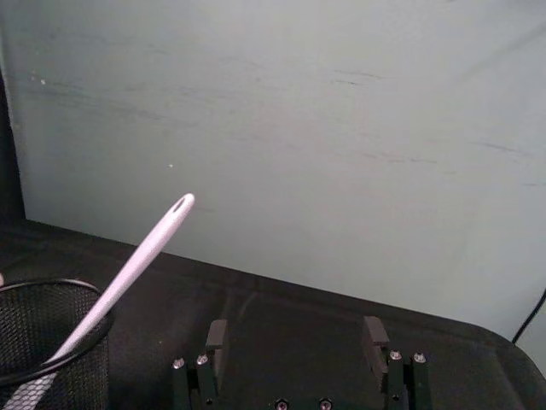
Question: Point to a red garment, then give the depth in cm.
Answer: red garment not visible

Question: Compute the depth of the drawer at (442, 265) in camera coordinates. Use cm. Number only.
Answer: drawer not visible

